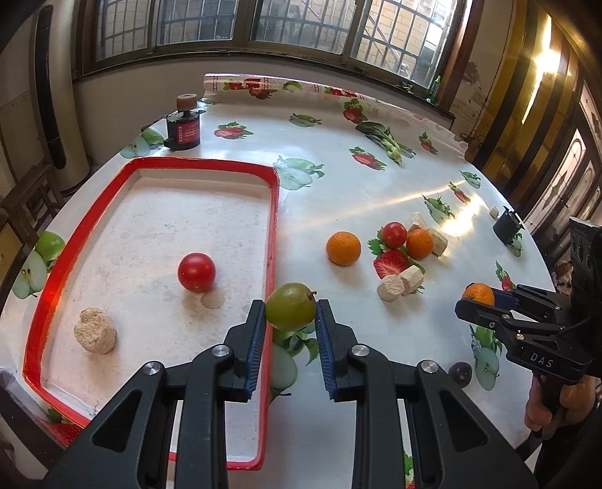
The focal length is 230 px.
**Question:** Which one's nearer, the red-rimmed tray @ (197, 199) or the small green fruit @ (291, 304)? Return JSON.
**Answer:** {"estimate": "small green fruit"}

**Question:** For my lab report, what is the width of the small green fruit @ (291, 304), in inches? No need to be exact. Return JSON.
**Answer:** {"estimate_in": 1}

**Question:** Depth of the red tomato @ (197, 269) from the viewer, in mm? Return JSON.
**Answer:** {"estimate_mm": 171}

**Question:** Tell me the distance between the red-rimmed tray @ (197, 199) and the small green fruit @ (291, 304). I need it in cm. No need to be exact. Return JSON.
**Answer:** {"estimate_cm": 20}

